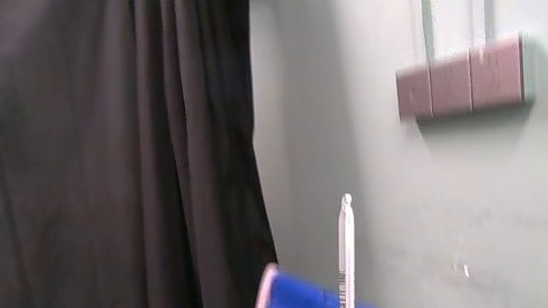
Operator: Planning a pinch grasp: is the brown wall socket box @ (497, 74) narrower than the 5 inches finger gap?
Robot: yep
